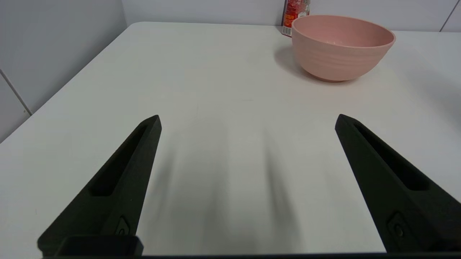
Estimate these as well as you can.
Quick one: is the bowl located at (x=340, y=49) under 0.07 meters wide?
No
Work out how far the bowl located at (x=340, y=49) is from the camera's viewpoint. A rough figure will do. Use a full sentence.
The range from the camera to the bowl located at (x=340, y=49) is 30 centimeters.
